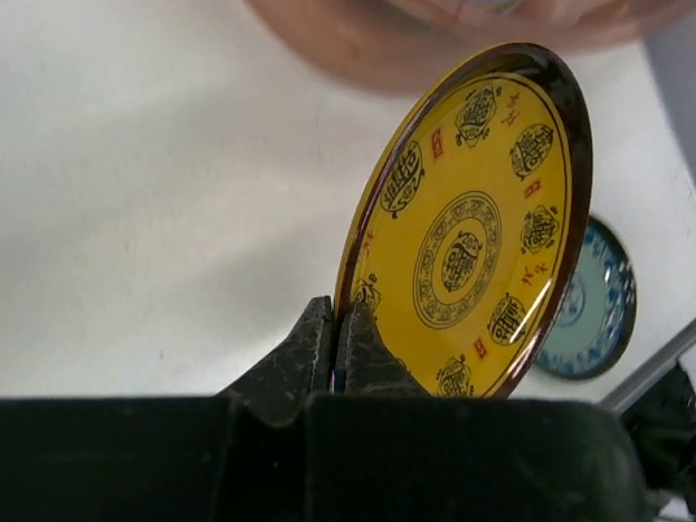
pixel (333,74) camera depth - 384 mm
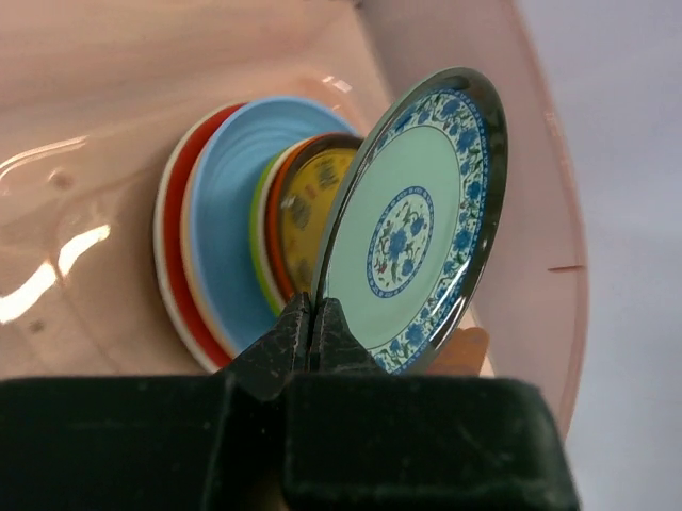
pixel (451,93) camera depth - 174 mm
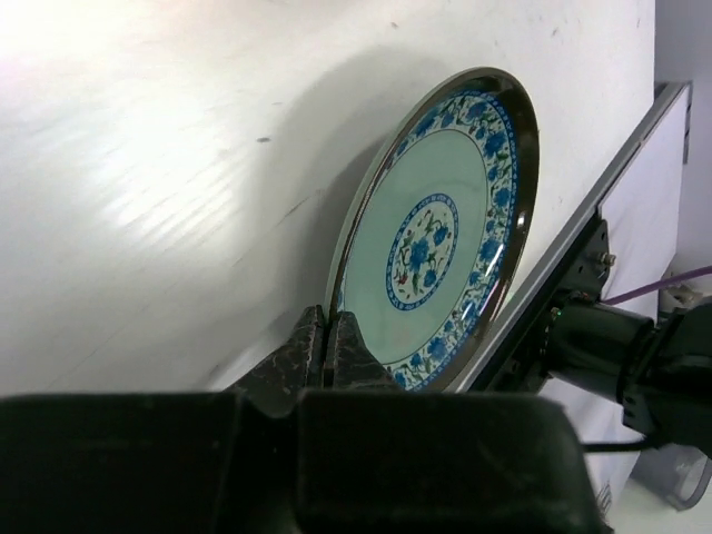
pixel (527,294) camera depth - 305 mm
